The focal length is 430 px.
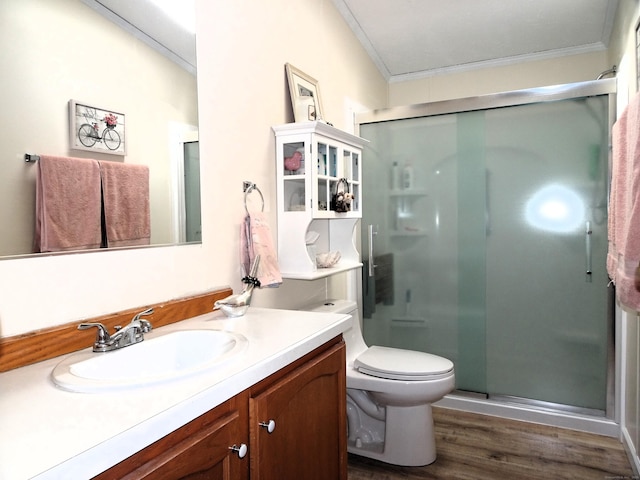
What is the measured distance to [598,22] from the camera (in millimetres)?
2670

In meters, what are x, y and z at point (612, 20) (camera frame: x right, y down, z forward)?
(1.80, -1.35, 2.63)

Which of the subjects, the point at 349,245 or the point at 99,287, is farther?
the point at 349,245

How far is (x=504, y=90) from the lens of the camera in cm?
329

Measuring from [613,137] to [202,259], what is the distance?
1.93m

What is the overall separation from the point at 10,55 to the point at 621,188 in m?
1.98

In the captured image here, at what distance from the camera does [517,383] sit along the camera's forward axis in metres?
2.53

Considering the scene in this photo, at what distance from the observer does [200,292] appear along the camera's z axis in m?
1.47

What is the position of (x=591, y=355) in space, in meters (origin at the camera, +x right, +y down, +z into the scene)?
(1.50, 0.64, 2.36)

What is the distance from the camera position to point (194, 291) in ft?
4.76

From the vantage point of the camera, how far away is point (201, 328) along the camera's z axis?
1.24 meters

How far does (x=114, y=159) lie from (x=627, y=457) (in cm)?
252

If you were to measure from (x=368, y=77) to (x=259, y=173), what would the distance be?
5.45 feet

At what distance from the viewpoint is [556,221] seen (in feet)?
7.89

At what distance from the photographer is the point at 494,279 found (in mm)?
2561

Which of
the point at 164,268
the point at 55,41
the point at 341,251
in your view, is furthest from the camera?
the point at 341,251

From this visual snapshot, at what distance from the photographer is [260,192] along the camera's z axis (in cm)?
181

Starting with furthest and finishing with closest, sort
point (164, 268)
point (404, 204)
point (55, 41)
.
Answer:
point (404, 204) > point (164, 268) > point (55, 41)

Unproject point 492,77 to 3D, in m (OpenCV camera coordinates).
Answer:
(1.34, -1.26, 3.32)

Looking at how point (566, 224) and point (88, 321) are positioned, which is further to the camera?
point (566, 224)

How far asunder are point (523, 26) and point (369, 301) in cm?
205

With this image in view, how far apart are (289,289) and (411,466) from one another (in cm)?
100

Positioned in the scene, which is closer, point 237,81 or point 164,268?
point 164,268
